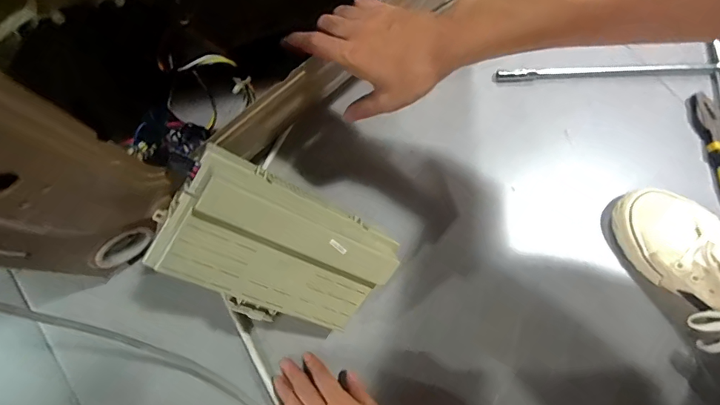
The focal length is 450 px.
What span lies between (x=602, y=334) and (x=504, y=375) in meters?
0.118

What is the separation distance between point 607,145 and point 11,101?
1.863 feet

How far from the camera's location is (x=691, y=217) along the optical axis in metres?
0.475

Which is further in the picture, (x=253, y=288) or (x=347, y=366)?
(x=347, y=366)

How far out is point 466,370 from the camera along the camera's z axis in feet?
1.594

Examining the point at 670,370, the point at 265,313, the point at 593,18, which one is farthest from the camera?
the point at 670,370

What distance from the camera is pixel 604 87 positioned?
1.814ft

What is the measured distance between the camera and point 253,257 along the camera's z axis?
39.4 cm

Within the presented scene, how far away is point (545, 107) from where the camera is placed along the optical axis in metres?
0.551

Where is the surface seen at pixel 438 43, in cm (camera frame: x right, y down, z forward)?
(6.0, -12.3, 34.6)

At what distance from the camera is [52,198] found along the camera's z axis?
302mm

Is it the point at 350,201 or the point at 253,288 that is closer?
the point at 253,288

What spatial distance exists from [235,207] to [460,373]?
0.993 ft

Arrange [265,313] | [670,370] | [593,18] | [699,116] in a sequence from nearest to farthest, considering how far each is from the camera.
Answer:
[593,18], [265,313], [670,370], [699,116]

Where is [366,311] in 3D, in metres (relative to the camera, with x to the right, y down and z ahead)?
(0.007, 0.121, 0.495)

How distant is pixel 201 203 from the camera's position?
1.146 feet

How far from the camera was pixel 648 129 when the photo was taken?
0.544 metres

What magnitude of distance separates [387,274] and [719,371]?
0.366 meters

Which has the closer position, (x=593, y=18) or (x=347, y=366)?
(x=593, y=18)

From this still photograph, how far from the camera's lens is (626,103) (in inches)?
21.72

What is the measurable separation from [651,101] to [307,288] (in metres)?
0.471

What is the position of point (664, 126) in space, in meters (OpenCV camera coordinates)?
(0.369, -0.092, 0.543)

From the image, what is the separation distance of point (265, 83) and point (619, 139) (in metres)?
0.441
